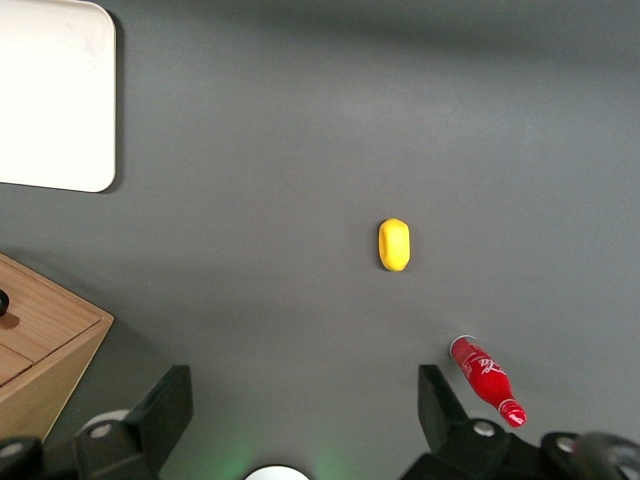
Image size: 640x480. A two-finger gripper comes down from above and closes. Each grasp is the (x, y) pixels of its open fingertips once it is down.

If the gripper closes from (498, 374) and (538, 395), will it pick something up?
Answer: No

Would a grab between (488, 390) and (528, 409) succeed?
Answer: Yes

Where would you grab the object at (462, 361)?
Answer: [[488, 411], [518, 390]]

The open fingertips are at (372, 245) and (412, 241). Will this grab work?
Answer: Yes

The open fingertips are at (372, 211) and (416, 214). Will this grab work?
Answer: No

